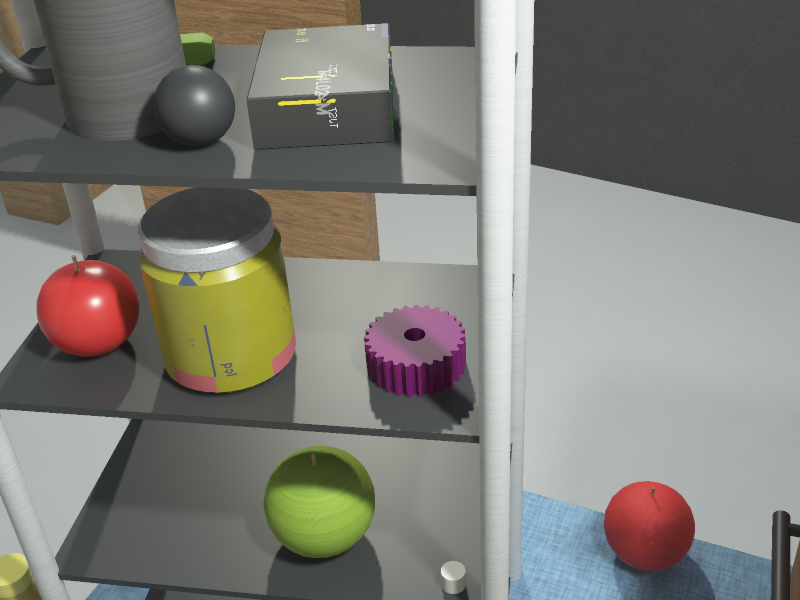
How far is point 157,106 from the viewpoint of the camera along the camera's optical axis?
0.489 metres

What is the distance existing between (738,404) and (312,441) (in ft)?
5.793

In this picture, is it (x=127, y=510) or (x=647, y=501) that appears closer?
(x=127, y=510)

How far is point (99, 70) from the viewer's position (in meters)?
0.498

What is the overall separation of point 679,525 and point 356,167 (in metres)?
0.491

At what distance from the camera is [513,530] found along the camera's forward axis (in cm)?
82.2

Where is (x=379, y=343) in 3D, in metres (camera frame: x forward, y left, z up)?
(0.585, 0.012, -0.025)

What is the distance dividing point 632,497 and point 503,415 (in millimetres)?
356

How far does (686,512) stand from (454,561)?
0.267 metres

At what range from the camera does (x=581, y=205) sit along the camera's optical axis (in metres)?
3.094

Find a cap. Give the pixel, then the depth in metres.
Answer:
[453, 577], 0.649 metres

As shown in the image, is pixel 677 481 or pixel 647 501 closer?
pixel 647 501

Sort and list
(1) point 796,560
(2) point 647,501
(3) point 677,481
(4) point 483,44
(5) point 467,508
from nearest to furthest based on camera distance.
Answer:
(4) point 483,44, (5) point 467,508, (1) point 796,560, (2) point 647,501, (3) point 677,481

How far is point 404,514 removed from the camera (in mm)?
713

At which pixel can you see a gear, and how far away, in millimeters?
(415, 350), 577 millimeters

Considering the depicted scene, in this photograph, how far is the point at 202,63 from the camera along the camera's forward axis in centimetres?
59.5

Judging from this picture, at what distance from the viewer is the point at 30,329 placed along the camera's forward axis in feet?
8.914

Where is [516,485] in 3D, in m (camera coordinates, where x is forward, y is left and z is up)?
(0.793, -0.092, -0.146)

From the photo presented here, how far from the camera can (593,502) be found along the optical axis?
82.77 inches
